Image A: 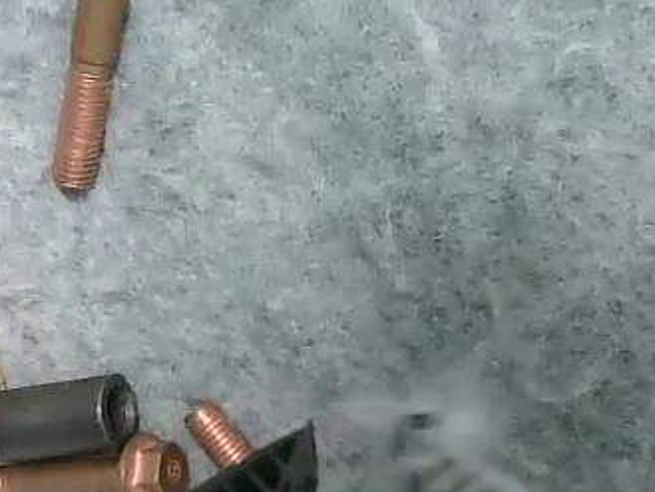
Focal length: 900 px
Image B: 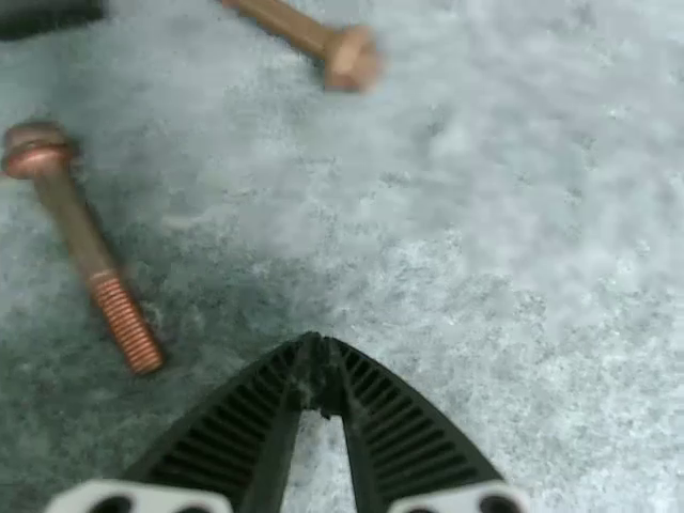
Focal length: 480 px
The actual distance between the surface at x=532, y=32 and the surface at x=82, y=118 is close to 0.140 meters.
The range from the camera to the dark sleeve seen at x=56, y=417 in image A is 0.213 meters.
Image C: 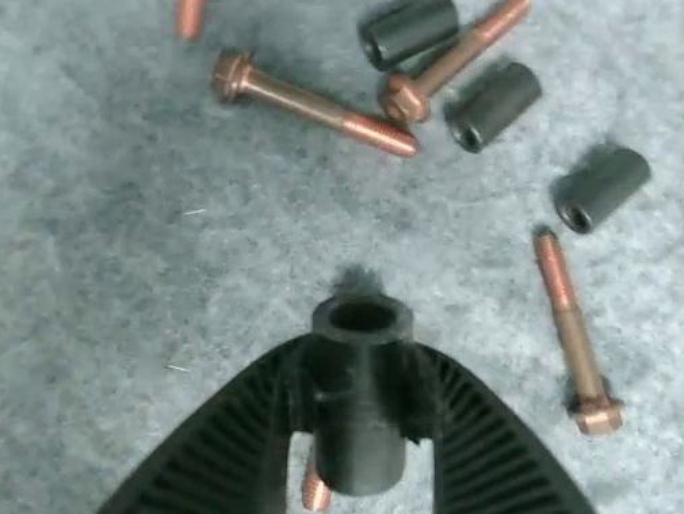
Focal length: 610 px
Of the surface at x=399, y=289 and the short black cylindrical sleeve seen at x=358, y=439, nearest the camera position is the short black cylindrical sleeve seen at x=358, y=439.
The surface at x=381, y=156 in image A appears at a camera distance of 0.190 meters.
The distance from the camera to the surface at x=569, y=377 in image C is 0.224 meters.
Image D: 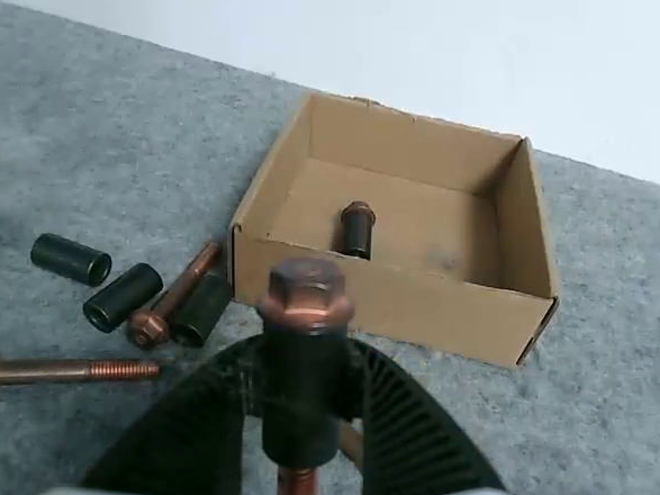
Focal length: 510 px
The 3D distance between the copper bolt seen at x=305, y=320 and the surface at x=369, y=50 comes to 0.377 meters.
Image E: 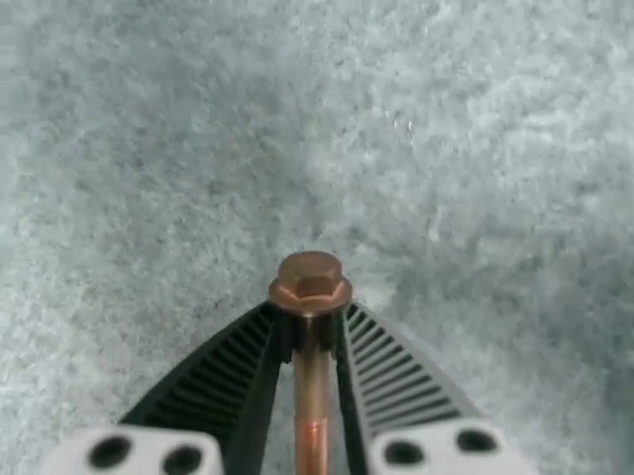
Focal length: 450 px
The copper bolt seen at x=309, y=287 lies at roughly 0.118 meters from the camera.
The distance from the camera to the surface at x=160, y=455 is 0.072 meters.
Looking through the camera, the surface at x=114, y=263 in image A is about 0.213 meters away.
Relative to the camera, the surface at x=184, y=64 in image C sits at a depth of 0.222 meters.
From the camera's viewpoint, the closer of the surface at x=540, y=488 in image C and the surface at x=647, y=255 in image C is the surface at x=540, y=488 in image C.
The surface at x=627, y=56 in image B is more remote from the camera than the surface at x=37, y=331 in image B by 0.021 meters.
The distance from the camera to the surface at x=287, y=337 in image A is 0.208 meters.
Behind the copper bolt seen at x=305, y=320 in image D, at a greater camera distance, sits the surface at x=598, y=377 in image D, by 0.162 meters.
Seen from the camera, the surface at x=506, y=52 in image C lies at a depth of 0.238 meters.
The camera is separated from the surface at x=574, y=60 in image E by 0.164 meters.
